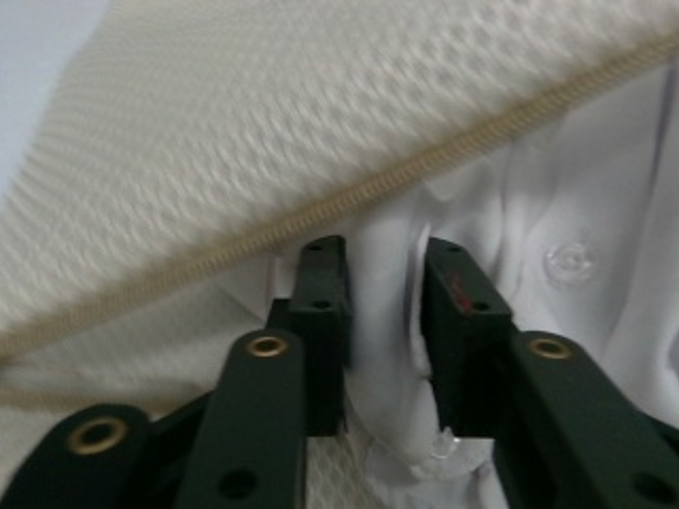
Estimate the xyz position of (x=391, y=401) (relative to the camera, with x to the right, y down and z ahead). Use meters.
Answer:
(0.010, 0.029, 0.091)

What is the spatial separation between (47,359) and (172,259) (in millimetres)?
48

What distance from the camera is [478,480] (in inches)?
3.61

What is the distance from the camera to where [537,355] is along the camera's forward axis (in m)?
0.067

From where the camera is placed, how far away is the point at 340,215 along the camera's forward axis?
0.088 m

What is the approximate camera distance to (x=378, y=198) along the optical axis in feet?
0.290

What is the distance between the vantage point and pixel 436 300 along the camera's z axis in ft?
0.277

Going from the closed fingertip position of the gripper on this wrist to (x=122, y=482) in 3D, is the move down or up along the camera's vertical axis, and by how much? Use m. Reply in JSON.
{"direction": "down", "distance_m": 0.018}

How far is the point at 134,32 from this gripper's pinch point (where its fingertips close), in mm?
186

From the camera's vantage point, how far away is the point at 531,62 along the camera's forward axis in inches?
2.93

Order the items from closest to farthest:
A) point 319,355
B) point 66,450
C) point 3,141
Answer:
point 66,450 < point 319,355 < point 3,141

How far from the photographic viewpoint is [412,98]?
7.9cm

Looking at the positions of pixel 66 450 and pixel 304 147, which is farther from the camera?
pixel 304 147

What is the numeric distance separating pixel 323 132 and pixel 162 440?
0.056m

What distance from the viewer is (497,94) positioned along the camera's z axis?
0.251 ft

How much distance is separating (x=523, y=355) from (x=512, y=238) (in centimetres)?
4.0

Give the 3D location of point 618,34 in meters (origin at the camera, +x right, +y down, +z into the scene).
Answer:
(0.044, -0.035, 0.073)

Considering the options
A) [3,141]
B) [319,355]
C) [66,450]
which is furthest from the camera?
[3,141]

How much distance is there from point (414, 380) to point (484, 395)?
18 millimetres

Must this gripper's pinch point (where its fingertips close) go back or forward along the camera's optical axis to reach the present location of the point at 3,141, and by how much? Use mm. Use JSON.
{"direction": "forward", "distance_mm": 68}

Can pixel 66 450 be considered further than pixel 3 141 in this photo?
No

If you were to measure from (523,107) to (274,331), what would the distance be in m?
0.055

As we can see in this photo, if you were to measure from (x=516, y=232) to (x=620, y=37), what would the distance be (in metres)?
0.041

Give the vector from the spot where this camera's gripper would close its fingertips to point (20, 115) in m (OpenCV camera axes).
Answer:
(-0.144, -0.067, 0.079)

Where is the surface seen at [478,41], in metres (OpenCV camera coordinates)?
(0.023, -0.035, 0.075)

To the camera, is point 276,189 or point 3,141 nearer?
point 276,189

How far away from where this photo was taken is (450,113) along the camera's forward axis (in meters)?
0.078
